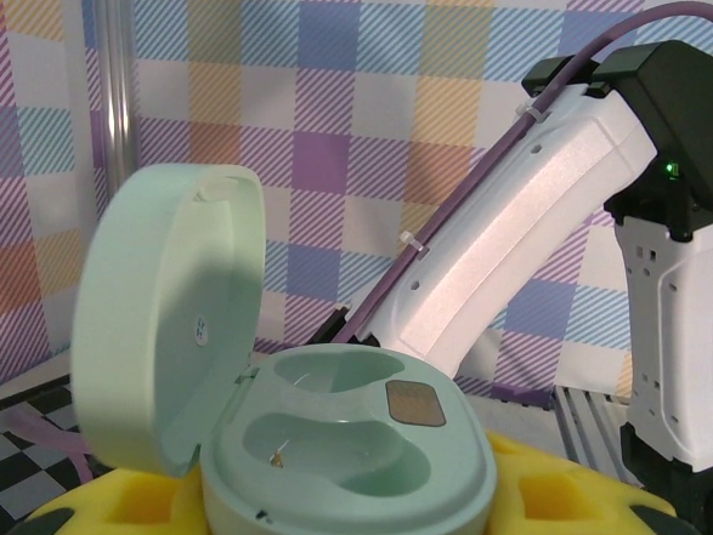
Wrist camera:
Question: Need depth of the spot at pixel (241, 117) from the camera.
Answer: roughly 29.0 inches

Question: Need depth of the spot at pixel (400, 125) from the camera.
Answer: roughly 27.2 inches

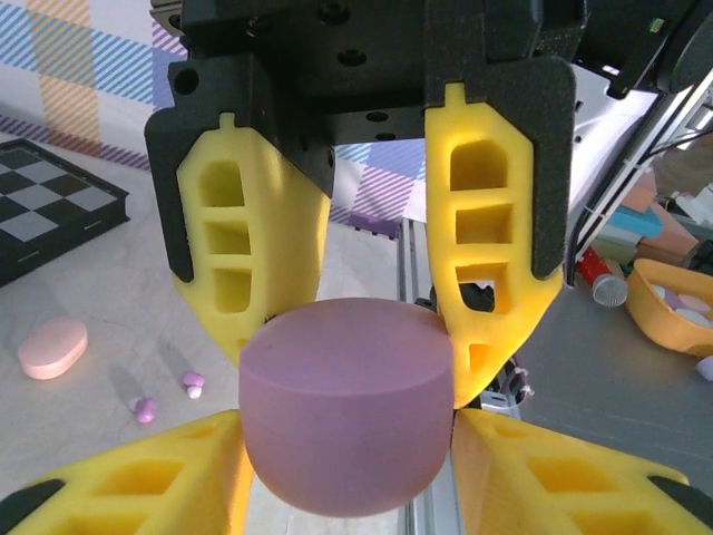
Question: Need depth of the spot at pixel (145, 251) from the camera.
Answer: roughly 21.2 inches

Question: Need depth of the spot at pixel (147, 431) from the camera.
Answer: roughly 14.7 inches

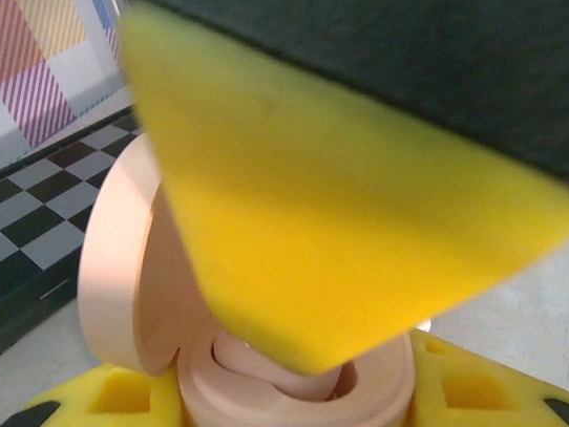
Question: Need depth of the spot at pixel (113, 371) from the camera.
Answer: roughly 2.7 inches

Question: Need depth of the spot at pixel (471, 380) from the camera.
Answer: roughly 2.6 inches

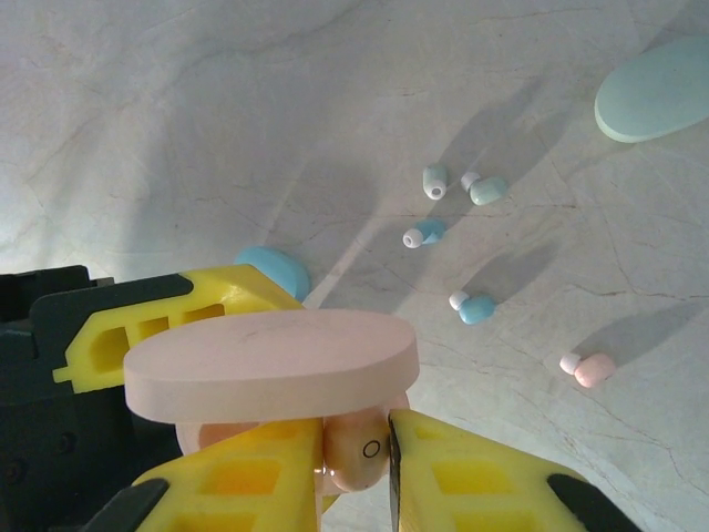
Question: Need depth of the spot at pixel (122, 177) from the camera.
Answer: roughly 16.2 inches

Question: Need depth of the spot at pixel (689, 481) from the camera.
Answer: roughly 9.2 inches

